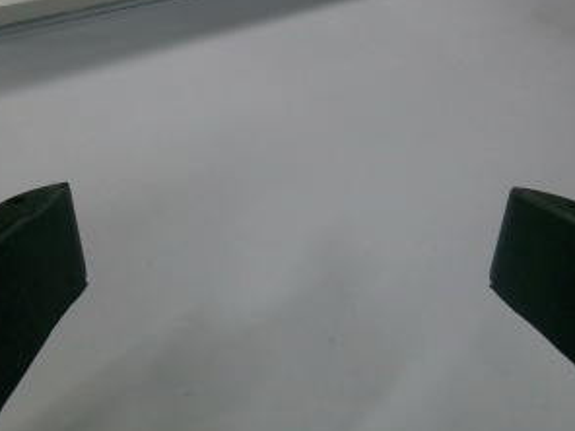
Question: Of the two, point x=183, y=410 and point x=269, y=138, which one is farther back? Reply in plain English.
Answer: Between point x=183, y=410 and point x=269, y=138, the one lying at greater depth is point x=269, y=138.

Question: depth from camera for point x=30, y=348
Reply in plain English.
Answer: The depth of point x=30, y=348 is 70 mm.

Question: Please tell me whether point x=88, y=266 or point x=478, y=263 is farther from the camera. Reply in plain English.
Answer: Of point x=88, y=266 and point x=478, y=263, the camera is farther from point x=478, y=263.

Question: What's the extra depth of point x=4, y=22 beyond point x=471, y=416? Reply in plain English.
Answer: Measured from the camera, point x=4, y=22 sits behind point x=471, y=416 by 56 mm.

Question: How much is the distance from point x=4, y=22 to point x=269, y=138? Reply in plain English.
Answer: Measured in 3D, the distance from point x=4, y=22 to point x=269, y=138 is 141 mm.

